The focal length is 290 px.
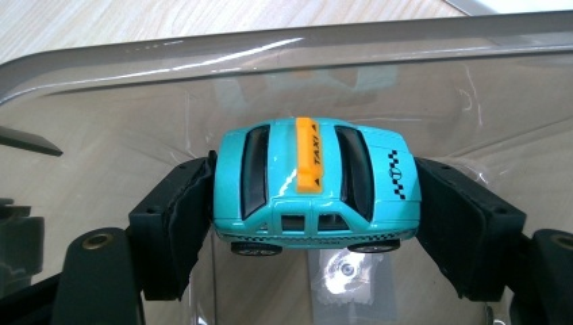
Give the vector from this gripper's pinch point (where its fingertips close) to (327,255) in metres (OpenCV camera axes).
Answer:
(0.016, 0.051, 0.072)

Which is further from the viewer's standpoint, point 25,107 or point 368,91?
point 368,91

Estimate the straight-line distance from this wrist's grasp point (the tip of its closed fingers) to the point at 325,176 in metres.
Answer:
0.037

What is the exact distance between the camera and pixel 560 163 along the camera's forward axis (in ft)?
0.632

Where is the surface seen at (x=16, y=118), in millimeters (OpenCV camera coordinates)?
(-64, -11, 70)

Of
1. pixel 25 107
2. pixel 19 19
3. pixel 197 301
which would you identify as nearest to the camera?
pixel 25 107

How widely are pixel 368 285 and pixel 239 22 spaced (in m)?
0.195

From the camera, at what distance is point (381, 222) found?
79 mm

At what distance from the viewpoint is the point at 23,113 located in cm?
6.9

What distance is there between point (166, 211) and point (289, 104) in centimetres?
14.3

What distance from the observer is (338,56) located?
0.067 metres

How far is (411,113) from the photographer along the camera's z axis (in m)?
0.197

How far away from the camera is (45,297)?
0.060 metres

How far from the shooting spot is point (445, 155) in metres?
0.193

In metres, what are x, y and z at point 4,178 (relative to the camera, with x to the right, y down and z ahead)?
(-0.072, 0.004, 0.075)

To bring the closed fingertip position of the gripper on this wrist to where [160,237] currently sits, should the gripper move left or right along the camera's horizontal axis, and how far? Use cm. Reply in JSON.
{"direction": "left", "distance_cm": 3.7}

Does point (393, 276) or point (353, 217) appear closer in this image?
point (353, 217)

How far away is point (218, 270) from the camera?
0.185 m

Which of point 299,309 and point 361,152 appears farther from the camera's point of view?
point 299,309

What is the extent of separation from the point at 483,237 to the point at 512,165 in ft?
0.545

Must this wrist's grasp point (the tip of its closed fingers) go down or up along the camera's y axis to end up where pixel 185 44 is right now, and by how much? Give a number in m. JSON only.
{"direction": "up", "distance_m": 0.034}

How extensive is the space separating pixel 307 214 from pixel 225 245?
0.126m

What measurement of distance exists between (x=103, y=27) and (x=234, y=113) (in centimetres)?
11.4

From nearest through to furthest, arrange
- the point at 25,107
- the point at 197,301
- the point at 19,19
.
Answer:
the point at 25,107, the point at 197,301, the point at 19,19

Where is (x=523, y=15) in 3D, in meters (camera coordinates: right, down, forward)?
(0.056, -0.035, 0.069)

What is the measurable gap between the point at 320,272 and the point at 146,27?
0.204m

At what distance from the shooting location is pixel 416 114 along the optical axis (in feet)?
0.645
